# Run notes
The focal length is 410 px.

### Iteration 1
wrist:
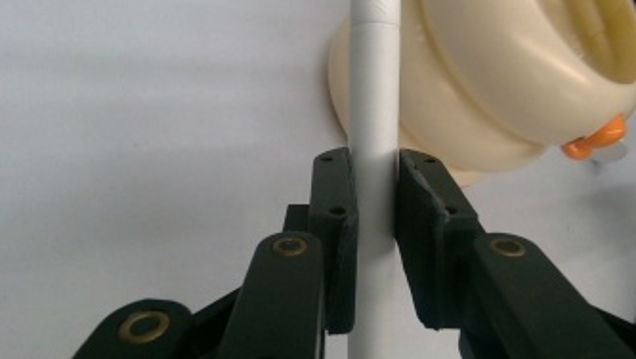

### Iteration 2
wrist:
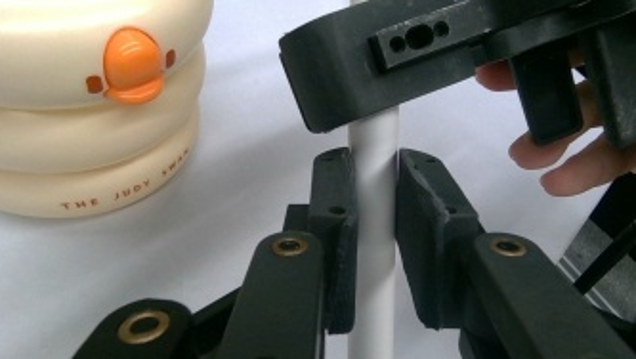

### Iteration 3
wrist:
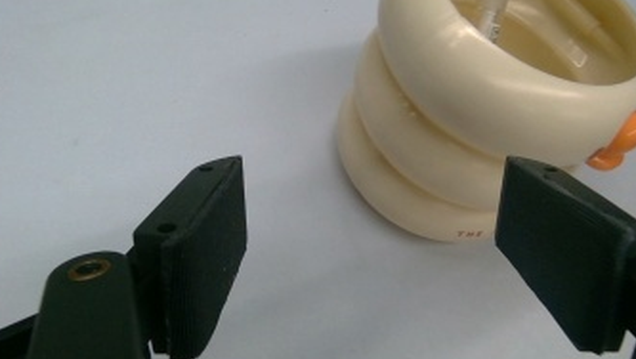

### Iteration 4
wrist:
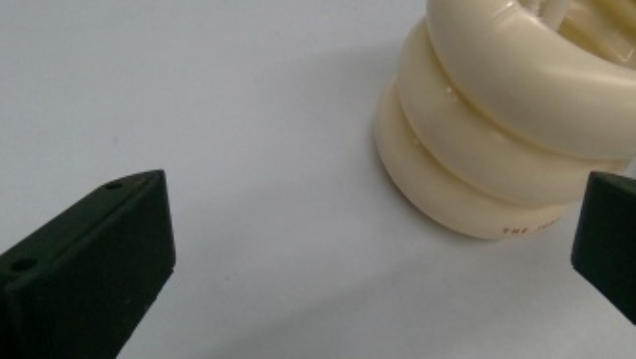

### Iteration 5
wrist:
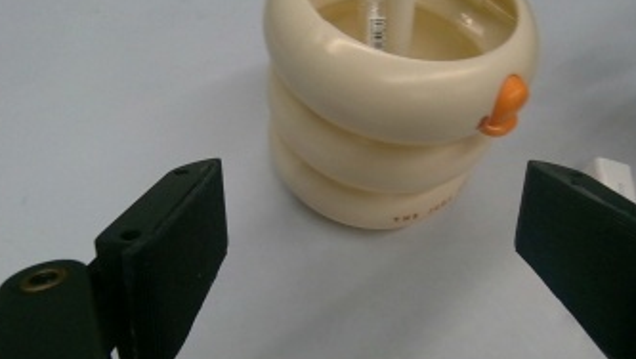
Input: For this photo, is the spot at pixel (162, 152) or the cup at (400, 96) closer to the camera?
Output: the cup at (400, 96)
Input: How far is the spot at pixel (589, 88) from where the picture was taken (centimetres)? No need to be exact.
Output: 27 centimetres
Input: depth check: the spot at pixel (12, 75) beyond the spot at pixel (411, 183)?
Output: yes
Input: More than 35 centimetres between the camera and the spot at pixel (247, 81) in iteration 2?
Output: no
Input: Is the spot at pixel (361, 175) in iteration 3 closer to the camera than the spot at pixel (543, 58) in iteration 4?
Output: no
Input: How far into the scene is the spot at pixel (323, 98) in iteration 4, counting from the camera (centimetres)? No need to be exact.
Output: 22 centimetres
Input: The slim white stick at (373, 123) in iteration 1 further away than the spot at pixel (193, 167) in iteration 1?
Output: no
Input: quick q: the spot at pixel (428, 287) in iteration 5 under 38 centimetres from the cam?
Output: yes
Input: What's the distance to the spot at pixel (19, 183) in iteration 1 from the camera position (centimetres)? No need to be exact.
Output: 13 centimetres
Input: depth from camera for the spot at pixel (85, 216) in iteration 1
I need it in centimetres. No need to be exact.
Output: 13 centimetres
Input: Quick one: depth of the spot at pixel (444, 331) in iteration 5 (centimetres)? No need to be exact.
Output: 17 centimetres
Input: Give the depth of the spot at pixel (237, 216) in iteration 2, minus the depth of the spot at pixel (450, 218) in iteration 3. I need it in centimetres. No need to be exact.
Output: 3 centimetres
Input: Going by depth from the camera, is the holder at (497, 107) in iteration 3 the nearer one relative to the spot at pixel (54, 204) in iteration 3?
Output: yes
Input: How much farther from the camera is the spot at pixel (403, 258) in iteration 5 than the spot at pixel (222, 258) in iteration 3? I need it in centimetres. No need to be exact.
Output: 10 centimetres
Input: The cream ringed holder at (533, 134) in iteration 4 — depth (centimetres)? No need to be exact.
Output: 13 centimetres
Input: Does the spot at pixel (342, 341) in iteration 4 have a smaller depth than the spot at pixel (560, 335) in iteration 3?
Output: yes
